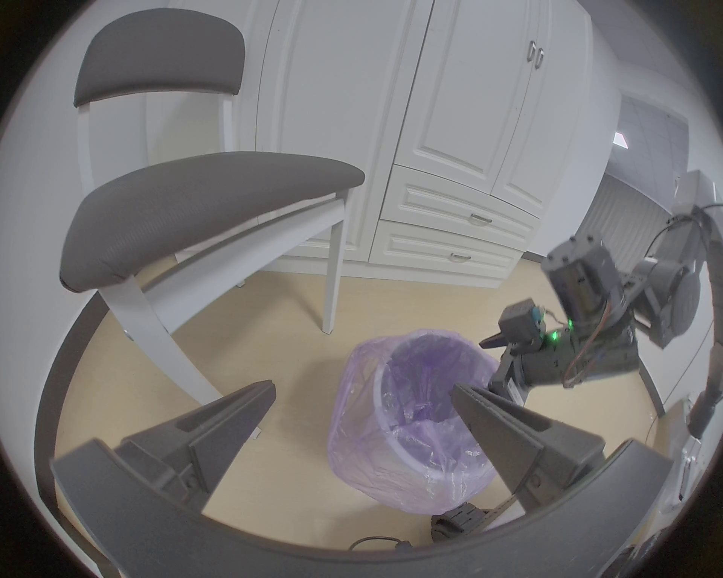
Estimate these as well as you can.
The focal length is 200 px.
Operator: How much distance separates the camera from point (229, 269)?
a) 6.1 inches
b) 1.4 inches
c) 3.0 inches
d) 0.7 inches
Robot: a)
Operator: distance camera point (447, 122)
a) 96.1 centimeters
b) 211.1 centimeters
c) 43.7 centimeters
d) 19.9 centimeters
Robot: c)
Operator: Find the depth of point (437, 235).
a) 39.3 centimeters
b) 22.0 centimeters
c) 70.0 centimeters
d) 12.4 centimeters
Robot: c)
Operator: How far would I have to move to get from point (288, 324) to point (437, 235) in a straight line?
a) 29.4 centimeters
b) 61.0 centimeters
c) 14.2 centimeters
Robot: b)
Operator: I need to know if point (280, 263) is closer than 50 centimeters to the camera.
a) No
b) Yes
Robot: a)
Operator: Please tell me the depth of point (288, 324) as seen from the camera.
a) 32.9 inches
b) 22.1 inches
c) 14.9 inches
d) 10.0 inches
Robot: b)
